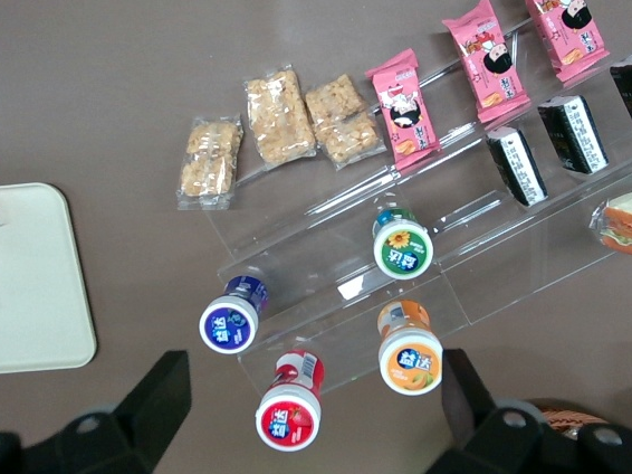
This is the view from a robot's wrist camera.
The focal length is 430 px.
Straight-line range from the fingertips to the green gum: 10 in.
